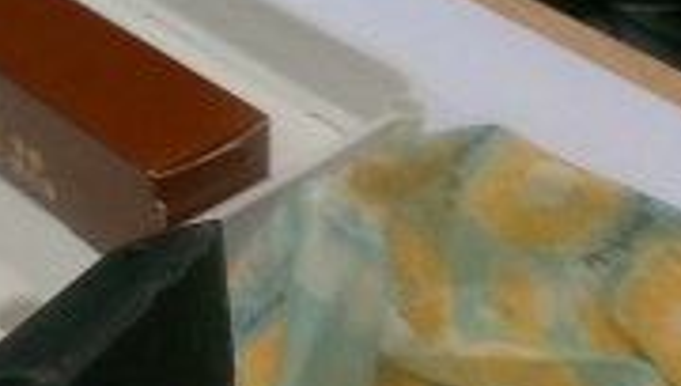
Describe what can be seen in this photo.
A long reddish-brown box rests in a shallow white tray or open box on the left. A crumpled piece of thin material with a teal and yellow pattern lies over the tray's edge and the white surface beside it. A dark, pointed shape fills the lower left corner, and the whole picture is rather blurry.
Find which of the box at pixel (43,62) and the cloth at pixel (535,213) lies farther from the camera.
The box.
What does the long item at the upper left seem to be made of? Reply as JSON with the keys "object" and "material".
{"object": "long reddish-brown box", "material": "cardboard"}
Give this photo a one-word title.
Packaging
